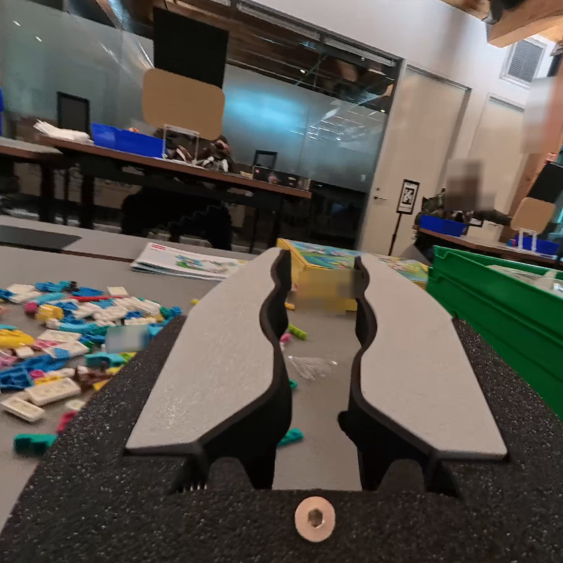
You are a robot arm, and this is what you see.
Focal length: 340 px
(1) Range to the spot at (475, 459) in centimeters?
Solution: Approximately 5.7 centimetres.
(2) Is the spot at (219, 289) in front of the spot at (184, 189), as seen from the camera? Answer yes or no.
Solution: yes
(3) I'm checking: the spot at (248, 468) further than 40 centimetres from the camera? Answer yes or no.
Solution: no
